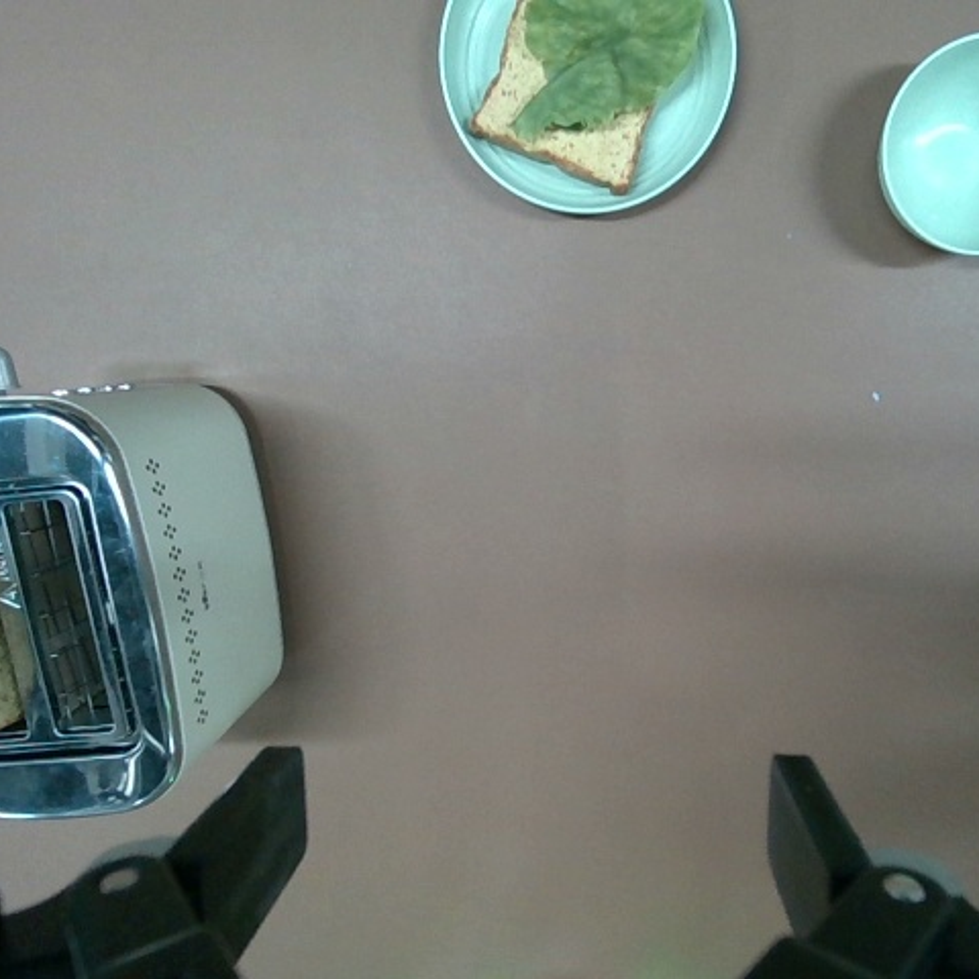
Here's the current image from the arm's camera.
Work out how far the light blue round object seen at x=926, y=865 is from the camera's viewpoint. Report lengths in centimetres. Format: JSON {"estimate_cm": 65.2}
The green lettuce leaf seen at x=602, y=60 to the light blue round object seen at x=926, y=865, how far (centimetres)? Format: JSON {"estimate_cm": 66.6}
